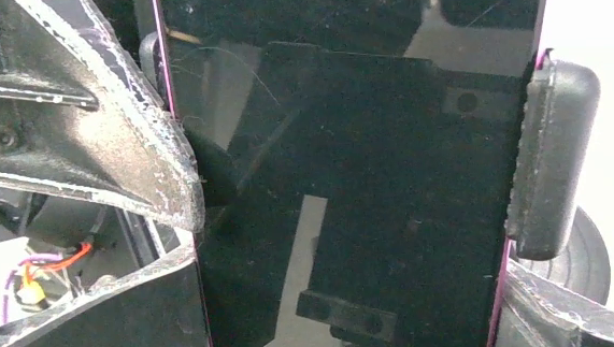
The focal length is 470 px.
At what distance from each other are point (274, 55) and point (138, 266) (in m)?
0.37

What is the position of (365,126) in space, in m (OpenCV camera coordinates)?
(0.010, -0.008, 0.079)

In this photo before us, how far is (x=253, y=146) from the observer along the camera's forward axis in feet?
0.28

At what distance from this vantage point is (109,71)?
0.10 m

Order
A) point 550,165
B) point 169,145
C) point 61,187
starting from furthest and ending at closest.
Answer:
point 61,187, point 169,145, point 550,165

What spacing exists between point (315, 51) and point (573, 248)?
0.25 m

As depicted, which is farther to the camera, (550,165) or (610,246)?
(610,246)

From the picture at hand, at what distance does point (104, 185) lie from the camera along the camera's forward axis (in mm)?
117

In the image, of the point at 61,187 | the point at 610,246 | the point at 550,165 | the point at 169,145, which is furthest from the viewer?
the point at 610,246

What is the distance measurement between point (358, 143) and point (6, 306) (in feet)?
1.62

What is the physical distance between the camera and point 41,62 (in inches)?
4.66

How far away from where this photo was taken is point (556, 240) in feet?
0.26

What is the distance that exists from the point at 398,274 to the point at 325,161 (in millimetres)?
26

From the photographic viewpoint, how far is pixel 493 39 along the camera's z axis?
0.07 meters

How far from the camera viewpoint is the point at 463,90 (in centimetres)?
7.3

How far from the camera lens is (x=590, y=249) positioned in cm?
25.2

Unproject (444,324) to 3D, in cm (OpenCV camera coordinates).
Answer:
(2.4, 2.6, 7.6)

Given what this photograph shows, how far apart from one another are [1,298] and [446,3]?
529 millimetres

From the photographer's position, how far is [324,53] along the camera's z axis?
0.251 ft

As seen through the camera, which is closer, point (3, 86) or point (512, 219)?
point (512, 219)

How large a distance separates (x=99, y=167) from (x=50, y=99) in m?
0.02

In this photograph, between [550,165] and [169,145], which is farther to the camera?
[169,145]

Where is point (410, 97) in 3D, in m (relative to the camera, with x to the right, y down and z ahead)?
(0.017, -0.013, 0.076)
